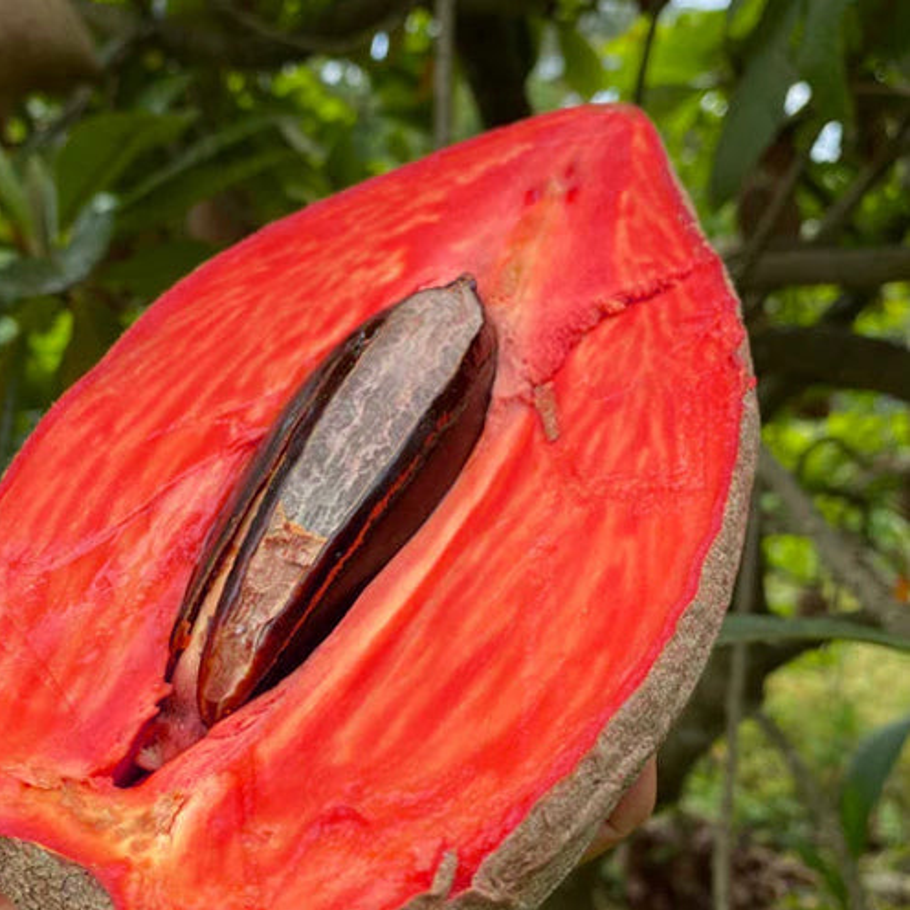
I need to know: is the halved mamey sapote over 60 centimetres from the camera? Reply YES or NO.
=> NO.
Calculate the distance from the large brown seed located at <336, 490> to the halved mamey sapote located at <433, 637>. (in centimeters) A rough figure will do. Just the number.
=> 3
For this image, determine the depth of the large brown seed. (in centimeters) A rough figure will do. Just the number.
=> 29
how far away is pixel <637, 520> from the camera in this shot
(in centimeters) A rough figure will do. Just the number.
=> 28
